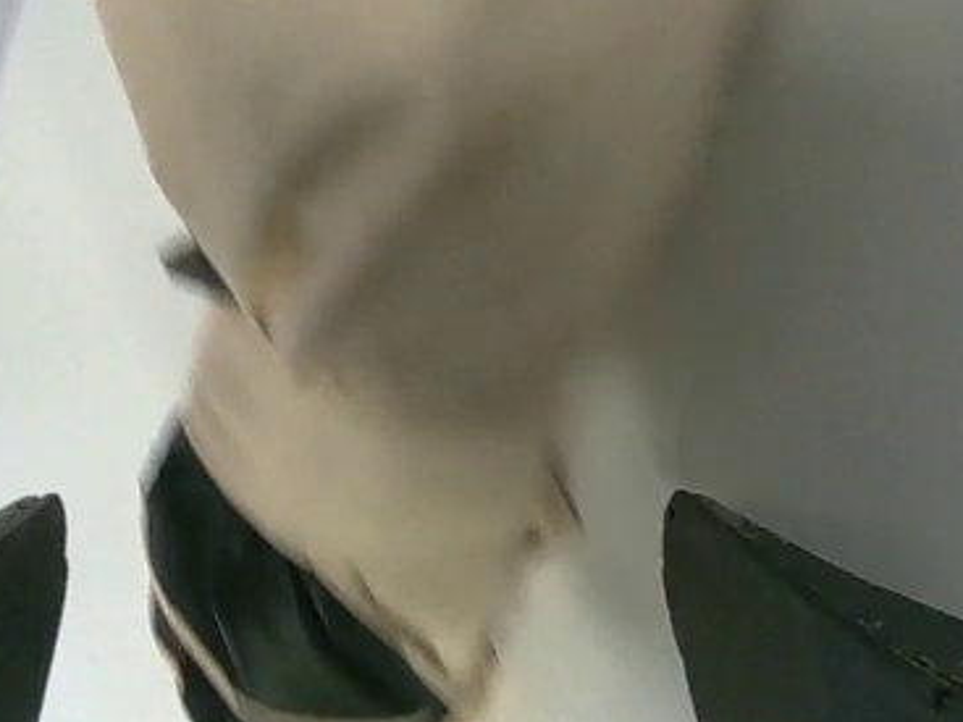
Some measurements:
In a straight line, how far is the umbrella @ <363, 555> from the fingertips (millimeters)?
6 millimetres
